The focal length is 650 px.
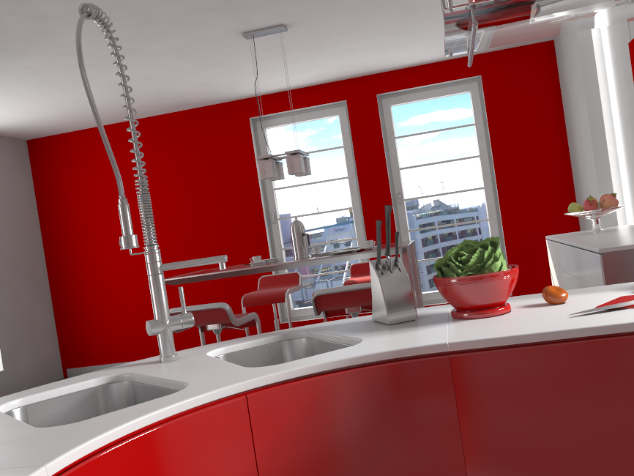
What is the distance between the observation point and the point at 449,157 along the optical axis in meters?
6.31

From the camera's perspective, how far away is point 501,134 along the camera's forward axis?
6.08 m

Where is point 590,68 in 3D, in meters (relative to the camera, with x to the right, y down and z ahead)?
(2.13, -1.32, 5.02)

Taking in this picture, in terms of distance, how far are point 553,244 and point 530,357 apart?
3.43 metres

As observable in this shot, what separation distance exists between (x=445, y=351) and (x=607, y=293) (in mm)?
618

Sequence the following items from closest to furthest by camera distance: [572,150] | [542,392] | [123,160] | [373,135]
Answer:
[542,392] < [572,150] < [373,135] < [123,160]

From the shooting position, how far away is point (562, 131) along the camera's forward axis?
5.97 metres

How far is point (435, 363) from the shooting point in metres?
1.43

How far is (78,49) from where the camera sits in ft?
5.01

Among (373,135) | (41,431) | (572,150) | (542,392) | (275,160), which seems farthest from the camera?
(373,135)

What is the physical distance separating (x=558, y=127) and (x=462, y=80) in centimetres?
100

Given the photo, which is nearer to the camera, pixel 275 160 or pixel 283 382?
pixel 283 382

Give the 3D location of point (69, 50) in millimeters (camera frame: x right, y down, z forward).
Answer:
(-1653, -1248, 4383)

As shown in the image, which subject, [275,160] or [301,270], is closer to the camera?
[275,160]

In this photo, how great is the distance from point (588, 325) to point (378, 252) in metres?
0.61

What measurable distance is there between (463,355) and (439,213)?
5034mm

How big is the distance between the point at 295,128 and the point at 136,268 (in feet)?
7.30

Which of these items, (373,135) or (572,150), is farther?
(373,135)

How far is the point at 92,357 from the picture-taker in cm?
703

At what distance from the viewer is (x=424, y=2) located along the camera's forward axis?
174 inches

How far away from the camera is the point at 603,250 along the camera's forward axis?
3148 mm

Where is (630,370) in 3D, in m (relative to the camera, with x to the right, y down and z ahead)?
(0.66, 0.28, 1.35)

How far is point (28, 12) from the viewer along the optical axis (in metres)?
3.64
